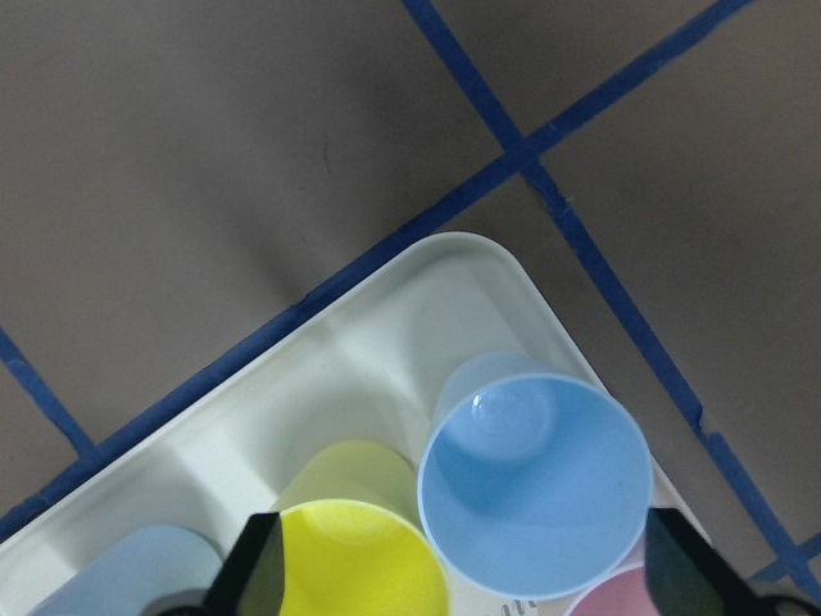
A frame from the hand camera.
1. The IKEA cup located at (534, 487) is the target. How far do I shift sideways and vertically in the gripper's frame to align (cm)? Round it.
Aligning the claw with the IKEA cup located at (534, 487) in the gripper's frame takes 4 centimeters to the right and 3 centimeters down.
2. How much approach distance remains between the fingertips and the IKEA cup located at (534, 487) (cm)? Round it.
Approx. 9 centimeters.
